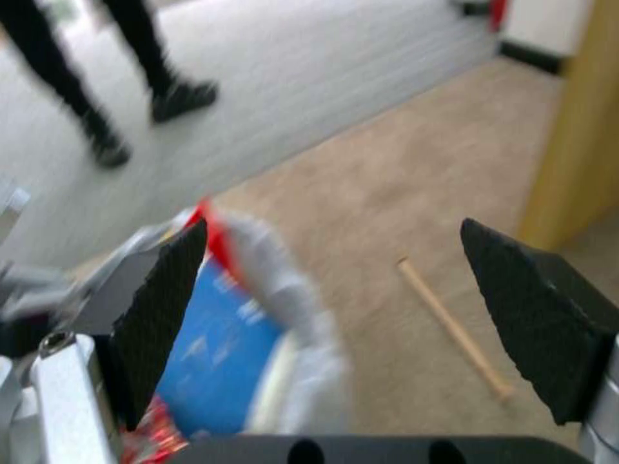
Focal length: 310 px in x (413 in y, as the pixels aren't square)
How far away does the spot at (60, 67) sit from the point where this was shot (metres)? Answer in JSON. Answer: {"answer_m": 1.043}
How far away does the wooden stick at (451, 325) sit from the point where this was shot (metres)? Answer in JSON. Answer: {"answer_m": 0.543}
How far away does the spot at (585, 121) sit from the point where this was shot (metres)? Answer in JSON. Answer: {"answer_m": 0.429}
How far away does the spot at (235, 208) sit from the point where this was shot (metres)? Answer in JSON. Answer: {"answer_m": 0.854}
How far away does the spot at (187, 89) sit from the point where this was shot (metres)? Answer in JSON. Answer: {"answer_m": 1.279}
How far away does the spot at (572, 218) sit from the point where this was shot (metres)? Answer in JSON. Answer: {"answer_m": 0.572}
